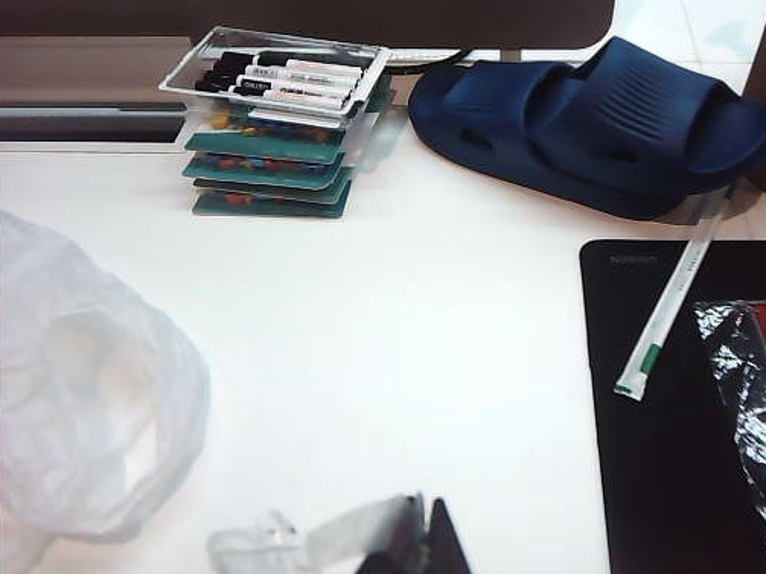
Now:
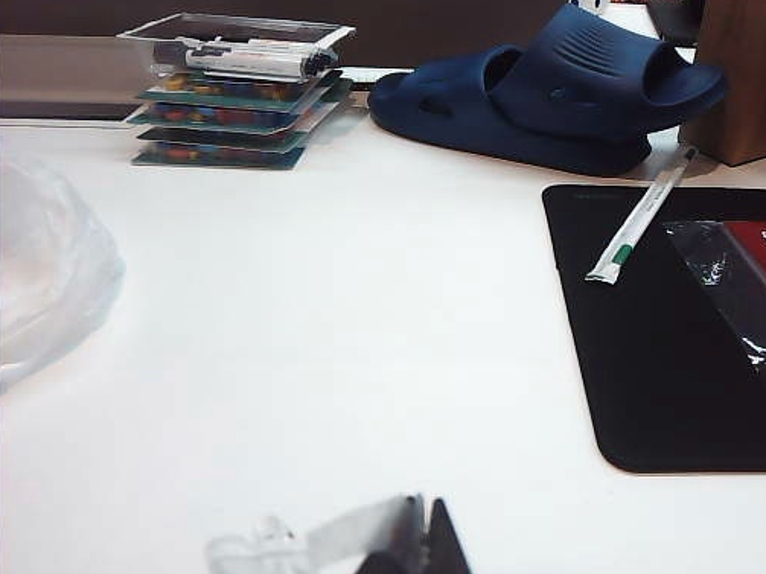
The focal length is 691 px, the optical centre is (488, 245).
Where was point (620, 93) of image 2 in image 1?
[662, 156]
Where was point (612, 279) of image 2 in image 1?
[639, 394]
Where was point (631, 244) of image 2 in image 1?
[659, 343]
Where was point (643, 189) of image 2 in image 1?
[679, 247]
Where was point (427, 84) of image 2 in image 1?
[467, 112]
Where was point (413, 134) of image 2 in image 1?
[455, 158]
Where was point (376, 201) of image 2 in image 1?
[423, 267]
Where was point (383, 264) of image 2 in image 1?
[432, 364]
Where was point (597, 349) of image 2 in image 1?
[620, 486]
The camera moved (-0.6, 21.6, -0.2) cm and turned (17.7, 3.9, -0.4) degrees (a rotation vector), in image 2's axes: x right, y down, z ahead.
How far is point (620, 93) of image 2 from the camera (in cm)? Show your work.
Match in image 1: (662, 156)
Lens distortion: small
Without the rotation = (662, 156) rotated by (-17.7, -3.9, 0.4) degrees = (614, 372)
Shift in y = 372 - 93 = 279 px
Pixels from centre = 372 - 245 = 127 px
Depth = (focal length * move down - pixels from centre * move ahead) / shift = (691 * 21.6 - 127 * (-0.2)) / 279 = (14925.6 - (-25.4)) / 279 = 14951 / 279 = 53.6 cm
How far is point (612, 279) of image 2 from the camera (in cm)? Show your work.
Match in image 1: (639, 394)
Lens distortion: small
Without the rotation = (639, 394) rotated by (-17.7, -3.9, 0.4) degrees = (604, 639)
Shift in y = 639 - 279 = 360 px
Pixels from centre = 639 - 245 = 394 px
Depth = (focal length * move down - pixels from centre * move ahead) / shift = (691 * 21.6 - 394 * (-0.2)) / 360 = (14925.6 - (-78.8)) / 360 = 15004.4 / 360 = 41.7 cm
